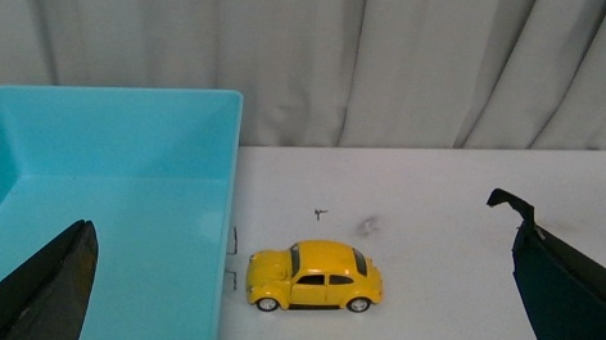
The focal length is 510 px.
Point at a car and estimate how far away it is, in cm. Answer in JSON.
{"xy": [321, 272], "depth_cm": 37.3}
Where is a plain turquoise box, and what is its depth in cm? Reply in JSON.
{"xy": [36, 159], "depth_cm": 51.7}
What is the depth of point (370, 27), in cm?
47.7
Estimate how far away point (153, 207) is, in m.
0.483
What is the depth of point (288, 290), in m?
0.378
